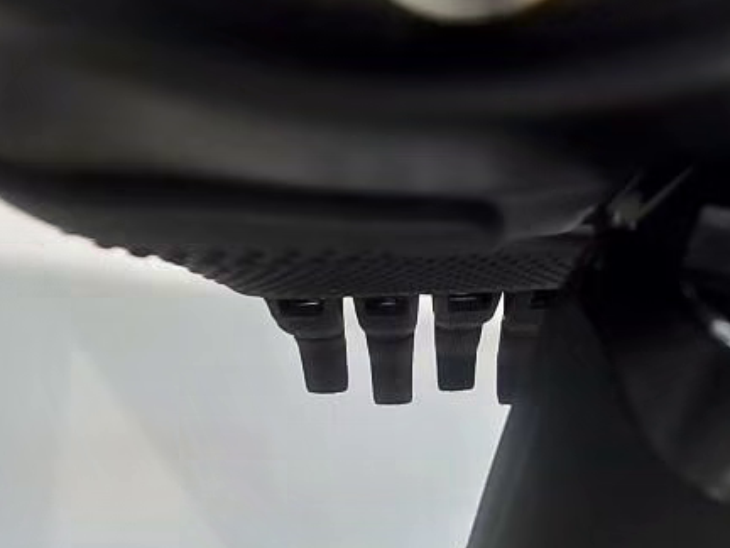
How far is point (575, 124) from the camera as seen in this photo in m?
0.051

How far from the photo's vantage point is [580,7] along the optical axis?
0.146 ft

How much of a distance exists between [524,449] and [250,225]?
0.045 meters

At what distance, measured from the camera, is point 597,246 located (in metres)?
0.062

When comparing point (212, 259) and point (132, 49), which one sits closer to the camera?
point (132, 49)

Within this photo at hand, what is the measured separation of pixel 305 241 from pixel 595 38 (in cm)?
3.9

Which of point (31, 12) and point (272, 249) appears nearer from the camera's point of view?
point (31, 12)

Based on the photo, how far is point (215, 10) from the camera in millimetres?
47

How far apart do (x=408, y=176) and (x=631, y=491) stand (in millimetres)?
43

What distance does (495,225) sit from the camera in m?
0.063

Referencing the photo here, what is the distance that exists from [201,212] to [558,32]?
42mm

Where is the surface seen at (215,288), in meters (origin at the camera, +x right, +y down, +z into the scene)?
(-0.074, 0.009, 0.270)

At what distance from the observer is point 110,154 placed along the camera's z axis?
0.059m

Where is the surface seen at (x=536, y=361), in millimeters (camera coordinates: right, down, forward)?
(23, 12, 66)

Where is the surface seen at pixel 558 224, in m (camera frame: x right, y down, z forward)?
(0.023, -0.006, 0.062)

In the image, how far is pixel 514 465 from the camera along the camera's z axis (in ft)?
0.219

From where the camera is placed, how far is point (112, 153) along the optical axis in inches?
2.32

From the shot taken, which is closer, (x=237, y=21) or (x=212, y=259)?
(x=237, y=21)

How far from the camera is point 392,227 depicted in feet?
0.213

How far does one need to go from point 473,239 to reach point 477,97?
20 millimetres

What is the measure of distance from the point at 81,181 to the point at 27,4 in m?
0.018
